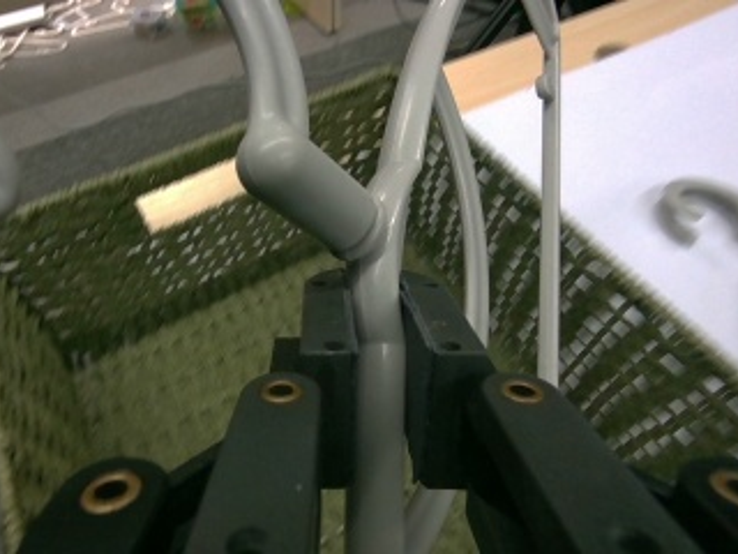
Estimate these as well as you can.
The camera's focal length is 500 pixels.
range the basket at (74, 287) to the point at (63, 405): 0.068 m
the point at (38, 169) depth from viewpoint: 1.288 m
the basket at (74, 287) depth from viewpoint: 0.279 m
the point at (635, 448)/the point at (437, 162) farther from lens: the point at (437, 162)
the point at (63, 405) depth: 0.256 m
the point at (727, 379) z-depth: 0.202 m
